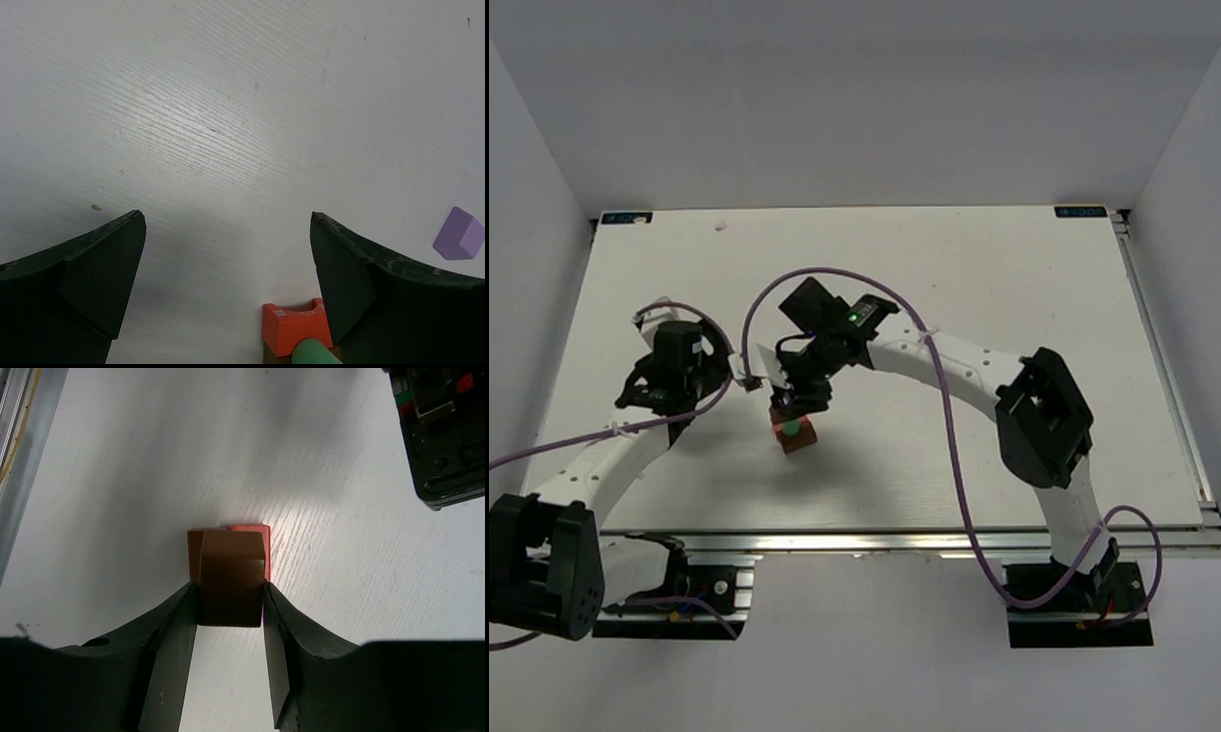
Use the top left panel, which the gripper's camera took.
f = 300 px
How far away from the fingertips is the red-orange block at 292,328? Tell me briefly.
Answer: It measures 131 mm.
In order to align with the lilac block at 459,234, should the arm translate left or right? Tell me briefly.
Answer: Looks like right.
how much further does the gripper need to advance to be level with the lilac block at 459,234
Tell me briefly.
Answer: Something like 71 mm.
